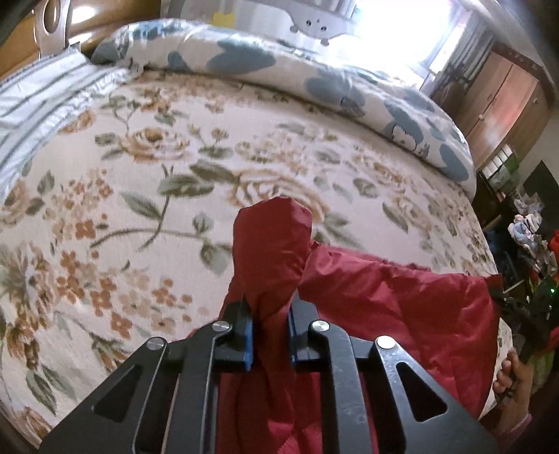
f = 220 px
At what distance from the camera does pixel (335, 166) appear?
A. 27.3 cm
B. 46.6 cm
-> B.
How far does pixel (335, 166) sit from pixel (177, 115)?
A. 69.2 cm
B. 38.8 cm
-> B.
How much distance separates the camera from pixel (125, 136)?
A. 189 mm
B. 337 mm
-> B.
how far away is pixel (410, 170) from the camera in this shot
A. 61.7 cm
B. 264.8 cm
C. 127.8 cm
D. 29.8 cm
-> A.
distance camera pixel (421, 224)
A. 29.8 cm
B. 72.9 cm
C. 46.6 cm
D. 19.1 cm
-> C.
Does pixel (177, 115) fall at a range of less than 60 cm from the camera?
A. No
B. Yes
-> B.
